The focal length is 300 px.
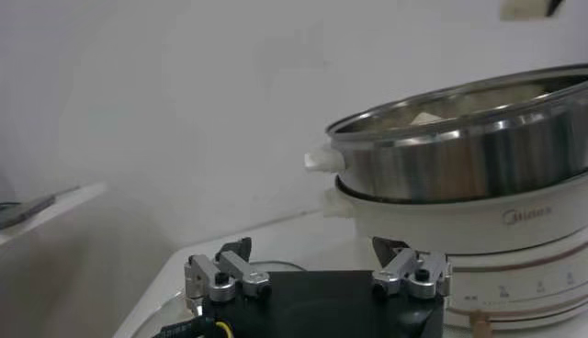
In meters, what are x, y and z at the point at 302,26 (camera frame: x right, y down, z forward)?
(0.019, -0.319, 0.652)

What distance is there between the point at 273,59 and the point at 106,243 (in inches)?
23.97

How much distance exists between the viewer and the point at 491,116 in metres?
0.237

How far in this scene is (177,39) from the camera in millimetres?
653

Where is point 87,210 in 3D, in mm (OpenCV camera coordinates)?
(-504, 90, 733)

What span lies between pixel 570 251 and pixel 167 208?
0.725 metres

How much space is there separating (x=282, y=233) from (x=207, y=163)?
0.796ft

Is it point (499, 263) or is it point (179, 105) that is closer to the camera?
point (499, 263)

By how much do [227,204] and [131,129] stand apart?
0.910ft

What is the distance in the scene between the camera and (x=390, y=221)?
31.1 centimetres

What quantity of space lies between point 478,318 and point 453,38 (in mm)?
607

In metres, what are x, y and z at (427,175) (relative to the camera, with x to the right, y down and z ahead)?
(0.118, 0.002, 0.268)

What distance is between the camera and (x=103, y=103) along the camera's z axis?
678 millimetres

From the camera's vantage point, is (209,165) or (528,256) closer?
(528,256)

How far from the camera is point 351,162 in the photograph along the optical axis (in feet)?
1.081

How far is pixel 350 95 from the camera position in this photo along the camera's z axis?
0.687m

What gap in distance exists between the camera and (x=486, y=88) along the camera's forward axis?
0.435 metres

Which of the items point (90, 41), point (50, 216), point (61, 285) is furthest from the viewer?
point (61, 285)

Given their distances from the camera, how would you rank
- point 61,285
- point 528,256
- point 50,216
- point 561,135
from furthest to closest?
point 61,285, point 50,216, point 528,256, point 561,135

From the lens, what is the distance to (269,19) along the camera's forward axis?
0.648m

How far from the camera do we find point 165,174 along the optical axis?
0.717m

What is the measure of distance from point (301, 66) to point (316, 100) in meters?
0.081
